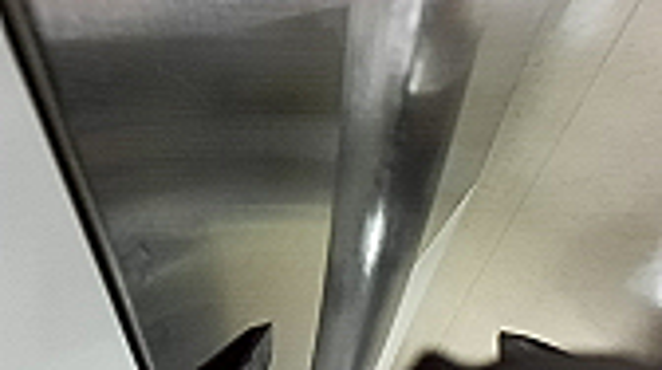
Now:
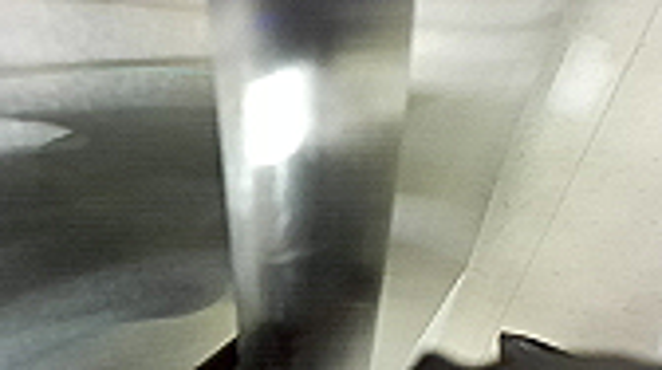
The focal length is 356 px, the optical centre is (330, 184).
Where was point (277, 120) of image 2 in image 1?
out of view
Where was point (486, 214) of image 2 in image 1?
[497, 127]
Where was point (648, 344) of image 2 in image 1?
[648, 244]
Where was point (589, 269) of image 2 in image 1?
[597, 176]
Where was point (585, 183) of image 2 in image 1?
[601, 87]
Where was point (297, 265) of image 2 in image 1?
moved
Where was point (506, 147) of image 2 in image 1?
[521, 54]
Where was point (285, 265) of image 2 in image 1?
moved
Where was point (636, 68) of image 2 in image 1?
out of view
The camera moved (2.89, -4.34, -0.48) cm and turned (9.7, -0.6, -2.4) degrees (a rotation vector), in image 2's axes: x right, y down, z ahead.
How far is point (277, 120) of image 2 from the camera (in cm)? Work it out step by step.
Match in image 1: out of view, so can't triangulate
Estimated depth ≈ 6.5 cm
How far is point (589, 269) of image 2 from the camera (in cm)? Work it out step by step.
Match in image 1: (597, 176)
Lens distortion: small
Without the rotation = (597, 176) rotated by (-9.7, 0.6, 2.4) degrees = (605, 248)
Shift in y = 248 - 269 = -21 px
Pixels from centre = 248 - 184 = 64 px
Depth = (focal length · move down - pixels from centre · move ahead) / shift = (356 · (-4.34) - 64 · (-0.48)) / (-21) = (-1545.04 - (-30.72)) / (-21) = -1514.32 / (-21) = 72.1 cm
